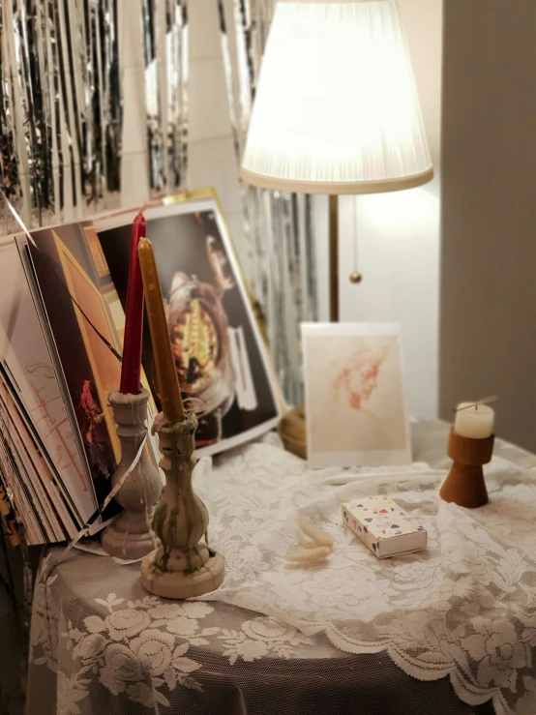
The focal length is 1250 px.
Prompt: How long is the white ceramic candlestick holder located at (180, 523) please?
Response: 18 cm

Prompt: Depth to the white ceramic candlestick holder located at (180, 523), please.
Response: 126 cm

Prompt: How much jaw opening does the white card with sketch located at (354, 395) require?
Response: 12 cm

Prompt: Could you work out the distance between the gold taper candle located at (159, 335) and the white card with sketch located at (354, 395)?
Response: 43 cm

